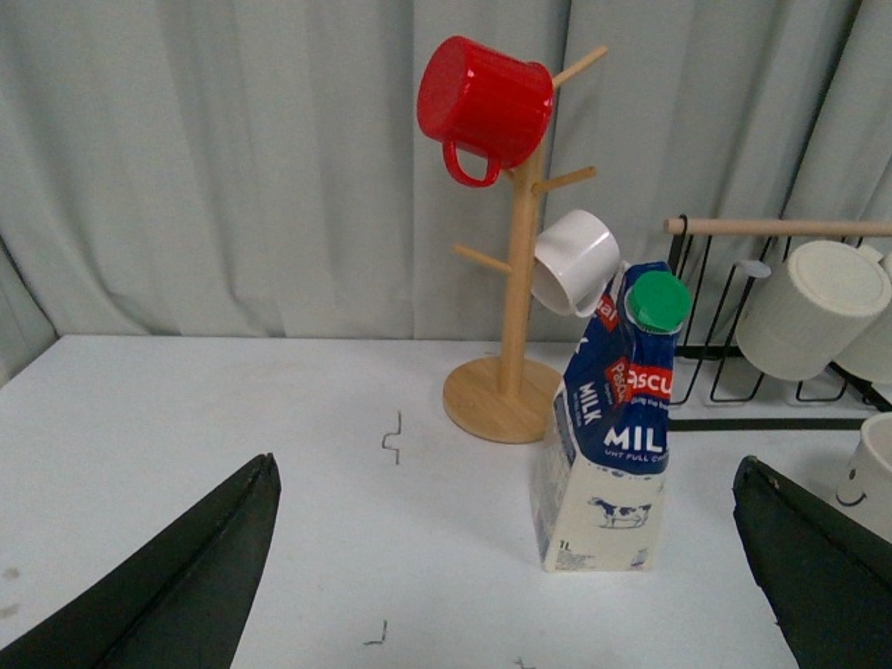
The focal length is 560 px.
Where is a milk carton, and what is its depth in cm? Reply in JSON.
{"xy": [600, 480], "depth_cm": 31.1}
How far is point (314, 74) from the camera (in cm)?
44.6
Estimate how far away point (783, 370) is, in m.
0.468
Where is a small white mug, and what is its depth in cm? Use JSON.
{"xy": [862, 495], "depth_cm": 36.9}
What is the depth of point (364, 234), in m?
0.534
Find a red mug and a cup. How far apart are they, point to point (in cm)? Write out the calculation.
Red mug: pixel (484, 101), depth: about 34.1 cm
Cup: pixel (577, 251), depth: about 45.9 cm
Offset in the image plane: about 11.2 cm
Depth offset = 45.9 - 34.1 = 11.8 cm
Total distance = sqrt(offset in the image plane^2 + depth offset^2) = sqrt(11.2^2 + 11.8^2) = 16.3 cm
